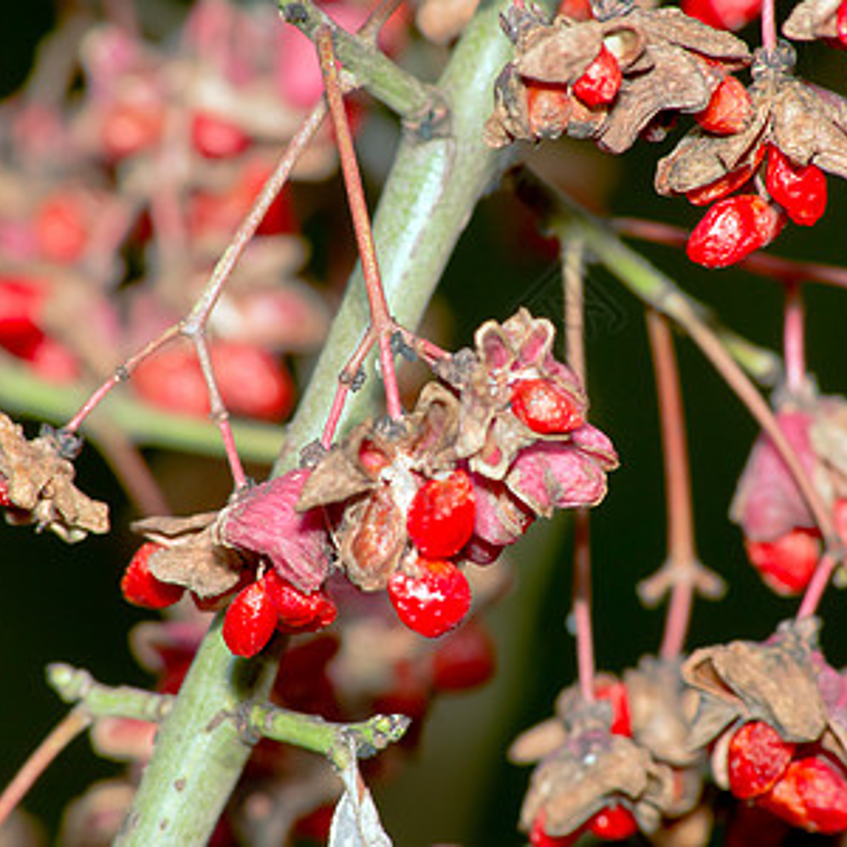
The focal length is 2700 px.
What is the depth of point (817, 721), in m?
0.178
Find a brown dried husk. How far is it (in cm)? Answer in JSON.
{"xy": [789, 134], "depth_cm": 16.5}
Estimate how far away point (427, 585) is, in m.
0.161
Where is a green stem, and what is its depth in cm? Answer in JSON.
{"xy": [320, 732], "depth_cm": 16.7}
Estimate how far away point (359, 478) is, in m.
0.158
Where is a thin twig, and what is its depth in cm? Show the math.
Pixel: (580, 515)
Opposite edges: (574, 238), (585, 695)
Span in the image = √((585 - 574)² + (695 - 238)²) = 457 px
True span ≈ 3.1 cm
Distance = focal length · true span / span in the image = 2700 · 3.1 / 457 = 18.3 cm
